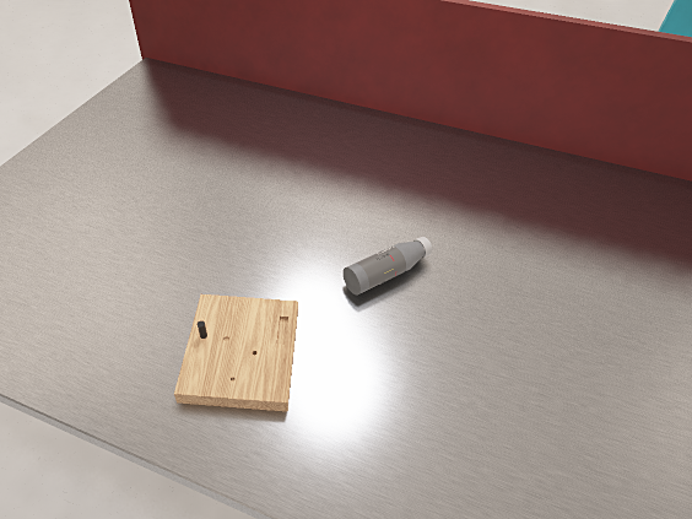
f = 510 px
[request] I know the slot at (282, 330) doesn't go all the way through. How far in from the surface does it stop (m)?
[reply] 0.006 m
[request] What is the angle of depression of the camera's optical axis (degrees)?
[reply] 46°
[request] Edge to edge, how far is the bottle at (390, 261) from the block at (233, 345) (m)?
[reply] 0.083 m
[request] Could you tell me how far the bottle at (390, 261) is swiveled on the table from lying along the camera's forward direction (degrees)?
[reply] 50°
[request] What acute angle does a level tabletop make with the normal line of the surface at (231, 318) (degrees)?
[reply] 90°
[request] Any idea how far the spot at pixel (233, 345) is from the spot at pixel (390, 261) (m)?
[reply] 0.250 m
